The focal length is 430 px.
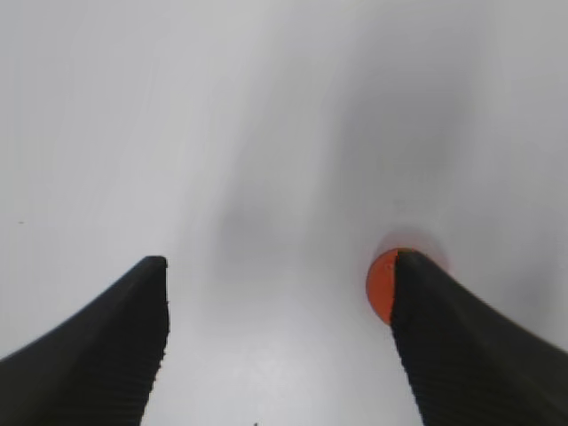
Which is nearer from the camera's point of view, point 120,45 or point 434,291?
point 434,291

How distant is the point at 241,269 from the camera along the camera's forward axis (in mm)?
176

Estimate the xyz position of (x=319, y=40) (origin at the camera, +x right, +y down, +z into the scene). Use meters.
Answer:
(0.013, -0.062, 0.174)

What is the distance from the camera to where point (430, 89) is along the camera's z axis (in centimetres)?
17.0

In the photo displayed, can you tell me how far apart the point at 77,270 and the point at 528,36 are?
0.201m

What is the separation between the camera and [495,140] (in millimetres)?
167

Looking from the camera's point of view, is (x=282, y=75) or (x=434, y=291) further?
(x=282, y=75)

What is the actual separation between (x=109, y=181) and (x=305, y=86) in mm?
90

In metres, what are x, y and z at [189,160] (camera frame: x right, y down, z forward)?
(-0.040, -0.015, 0.179)

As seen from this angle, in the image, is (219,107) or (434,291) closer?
(434,291)

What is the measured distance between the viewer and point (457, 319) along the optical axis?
0.278 feet

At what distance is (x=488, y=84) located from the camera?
0.168 m

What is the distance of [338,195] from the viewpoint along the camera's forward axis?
173mm

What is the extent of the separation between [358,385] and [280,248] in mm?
61

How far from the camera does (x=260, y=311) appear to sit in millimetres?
175

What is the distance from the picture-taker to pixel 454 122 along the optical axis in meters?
0.169

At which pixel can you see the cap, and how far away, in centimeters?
(381, 284), 16.6 centimeters

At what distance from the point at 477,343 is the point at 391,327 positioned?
4.5cm
